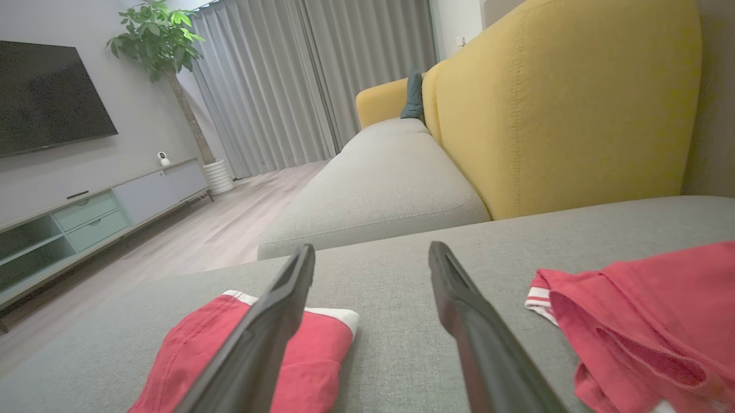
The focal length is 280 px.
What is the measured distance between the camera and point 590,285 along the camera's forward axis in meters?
0.189

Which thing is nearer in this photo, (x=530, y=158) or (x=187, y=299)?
(x=187, y=299)

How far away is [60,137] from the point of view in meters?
1.945

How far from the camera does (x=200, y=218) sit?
2.471m

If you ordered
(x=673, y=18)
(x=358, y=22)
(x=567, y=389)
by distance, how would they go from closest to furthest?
(x=567, y=389) → (x=673, y=18) → (x=358, y=22)

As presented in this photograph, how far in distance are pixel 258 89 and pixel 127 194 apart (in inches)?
83.97

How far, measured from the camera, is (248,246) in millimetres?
1594

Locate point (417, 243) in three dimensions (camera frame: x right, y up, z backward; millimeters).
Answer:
(70, -20, -406)

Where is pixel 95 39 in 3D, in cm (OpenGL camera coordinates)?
(-239.8, 167.3, -233.7)

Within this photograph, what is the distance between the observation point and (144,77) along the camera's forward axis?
9.194ft

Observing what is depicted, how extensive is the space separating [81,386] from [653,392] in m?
0.501

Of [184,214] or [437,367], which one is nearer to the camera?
[437,367]

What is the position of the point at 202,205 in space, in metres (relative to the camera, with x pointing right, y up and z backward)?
(-1.778, 0.258, -3.027)

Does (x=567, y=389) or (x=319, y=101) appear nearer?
(x=567, y=389)

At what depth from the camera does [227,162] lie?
13.104 feet

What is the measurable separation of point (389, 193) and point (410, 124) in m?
1.439

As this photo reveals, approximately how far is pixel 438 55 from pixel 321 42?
136.2cm

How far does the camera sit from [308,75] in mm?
3423

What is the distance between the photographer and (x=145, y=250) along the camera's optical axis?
6.658 feet

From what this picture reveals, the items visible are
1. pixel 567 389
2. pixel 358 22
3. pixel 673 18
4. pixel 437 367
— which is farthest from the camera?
pixel 358 22

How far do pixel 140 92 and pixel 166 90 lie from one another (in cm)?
36.8

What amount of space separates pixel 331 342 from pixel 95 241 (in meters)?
2.477

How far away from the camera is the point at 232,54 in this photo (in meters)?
3.436
